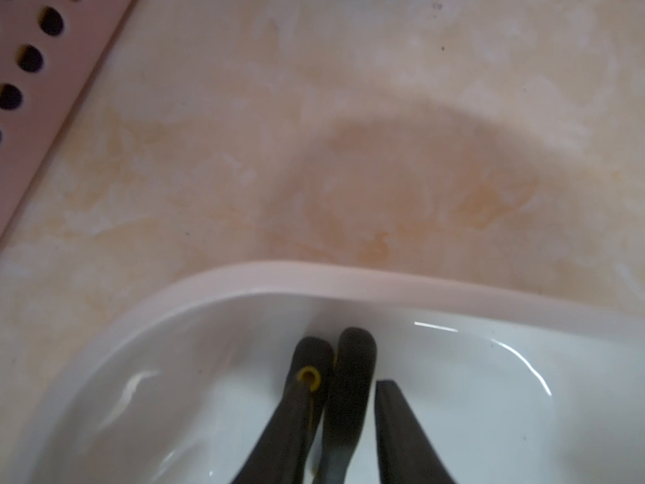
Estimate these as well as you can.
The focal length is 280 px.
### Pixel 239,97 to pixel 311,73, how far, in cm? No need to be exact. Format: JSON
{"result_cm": 3}

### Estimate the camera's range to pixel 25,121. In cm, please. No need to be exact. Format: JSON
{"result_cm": 11}

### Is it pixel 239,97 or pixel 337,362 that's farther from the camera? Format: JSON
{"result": "pixel 239,97"}

